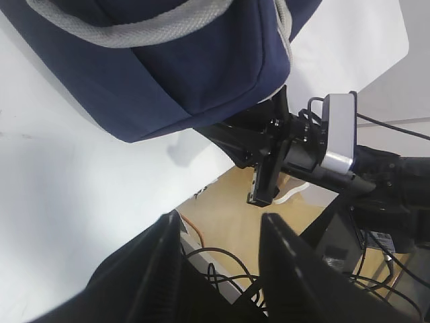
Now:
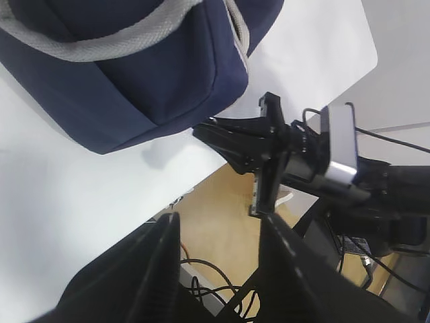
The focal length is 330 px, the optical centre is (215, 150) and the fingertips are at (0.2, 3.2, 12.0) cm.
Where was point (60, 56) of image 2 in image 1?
[95, 41]
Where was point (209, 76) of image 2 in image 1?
[255, 65]
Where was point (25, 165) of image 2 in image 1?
[52, 152]
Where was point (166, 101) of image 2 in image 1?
[204, 90]
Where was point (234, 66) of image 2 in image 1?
[279, 55]
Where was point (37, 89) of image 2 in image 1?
[67, 75]
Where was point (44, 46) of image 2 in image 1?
[78, 30]
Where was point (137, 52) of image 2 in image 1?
[177, 38]
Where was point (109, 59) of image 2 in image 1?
[147, 45]
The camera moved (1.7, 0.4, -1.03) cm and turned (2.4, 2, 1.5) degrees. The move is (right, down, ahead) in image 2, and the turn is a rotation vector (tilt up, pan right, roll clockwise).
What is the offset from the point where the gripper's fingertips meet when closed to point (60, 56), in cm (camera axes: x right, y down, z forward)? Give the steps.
Same point in image 1: (95, 41)
Lens distortion: small
Without the rotation = (95, 41) rotated by (-2.4, -2, -1.5) degrees = (81, 58)
Parallax in x = 81 - 60 = 21 px
Pixels from centre = 81 - 215 = -134 px
Depth = (focal length · move right - pixels from centre · move ahead) / parallax = (330 · 1.7 - (-134) · (-1.03)) / 21 = (561 - 138.02) / 21 = 422.98 / 21 = 20.1 cm
Right of the camera = (x - centre x) · depth / focal length = (60 - 215) · 20.1 / 330 = -9.4 cm
Down from the camera = (y - centre y) · depth / focal length = (56 - 150) · 20.1 / 330 = -5.7 cm
Offset = (right, down, depth) - fingertips = (-9.4, -5.7, 20.1) - (0.2, 3.2, 12.0) = (-9.6, -8.9, 8.1) cm
Is that point where the fingertips would close? no
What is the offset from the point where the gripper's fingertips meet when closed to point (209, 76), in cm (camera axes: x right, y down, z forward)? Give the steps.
Same point in image 1: (255, 65)
Lens distortion: small
Without the rotation = (255, 65) rotated by (-2.4, -2, -1.5) degrees = (241, 79)
Parallax in x = 241 - 209 = 32 px
Pixels from centre = 241 - 215 = 26 px
Depth = (focal length · move right - pixels from centre · move ahead) / parallax = (330 · 1.7 - 26 · (-1.03)) / 32 = (561 - (-26.78)) / 32 = 587.78 / 32 = 18.4 cm
Right of the camera = (x - centre x) · depth / focal length = (209 - 215) · 18.4 / 330 = -0.3 cm
Down from the camera = (y - centre y) · depth / focal length = (76 - 150) · 18.4 / 330 = -4.1 cm
Offset = (right, down, depth) - fingertips = (-0.3, -4.1, 18.4) - (0.2, 3.2, 12.0) = (-0.5, -7.3, 6.4) cm
Is that point where the fingertips would close? no
